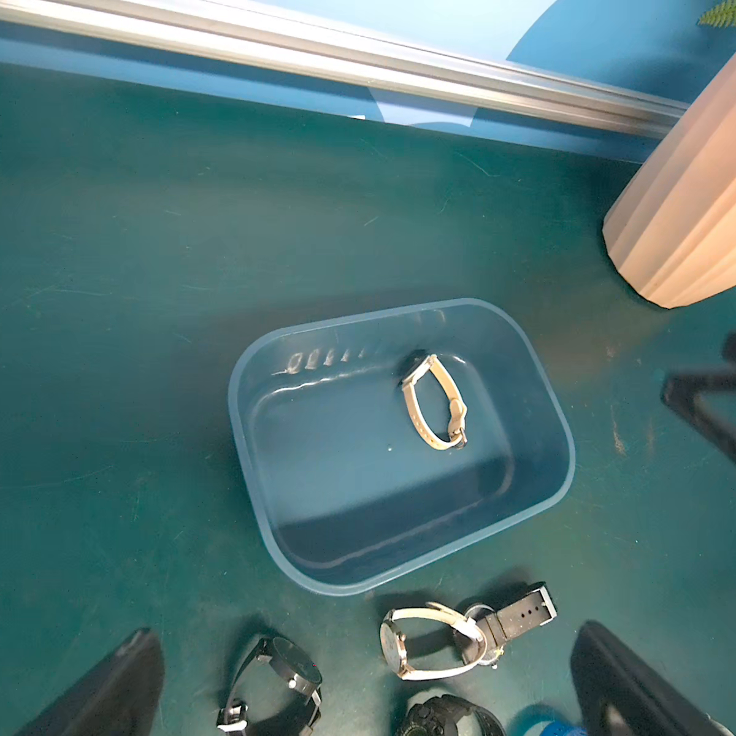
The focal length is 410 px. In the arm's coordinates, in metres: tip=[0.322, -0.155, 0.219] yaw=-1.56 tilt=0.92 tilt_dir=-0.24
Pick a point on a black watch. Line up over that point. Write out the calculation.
Black watch: pixel (274, 650)
Spot straight below the gripper: (270, 595)
Error right in the picture ≈ 0.002 m
Error up in the picture ≈ -0.026 m
Picture right, in the arm's axes = (cos(yaw), sin(yaw)) = (cos(-1.56), sin(-1.56)) = (0.011, -1.000)
Picture up, in the arm's axes = (-sin(yaw), cos(yaw)) = (1.000, 0.011)
Move = error right × picture right + error up × picture up = 0.002 × (0.011, -1.000) + (-0.026) × (1.000, 0.011) = (-0.026, -0.002) m
Target = tip + move = (0.322, -0.155) + (-0.026, -0.002) = (0.296, -0.157) m
Distance to move = √((-0.026)² + (-0.002)²) = 0.026 m
Lined up before moving (within 0.02 m)? 0.026 ≥ 0.02, so no
